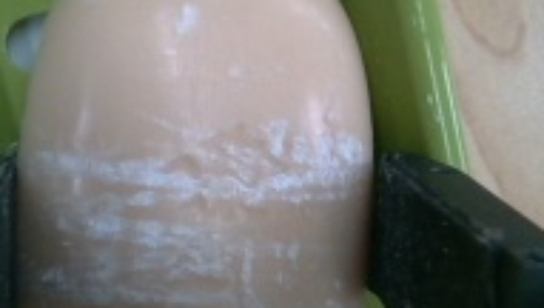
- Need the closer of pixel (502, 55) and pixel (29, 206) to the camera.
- pixel (29, 206)
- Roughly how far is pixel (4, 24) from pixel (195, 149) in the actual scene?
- 5.5 centimetres
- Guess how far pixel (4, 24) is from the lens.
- 10.5 centimetres
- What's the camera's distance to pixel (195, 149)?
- 7.3 centimetres
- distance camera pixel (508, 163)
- 15.1 centimetres
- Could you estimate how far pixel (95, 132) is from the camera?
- 7.1 centimetres
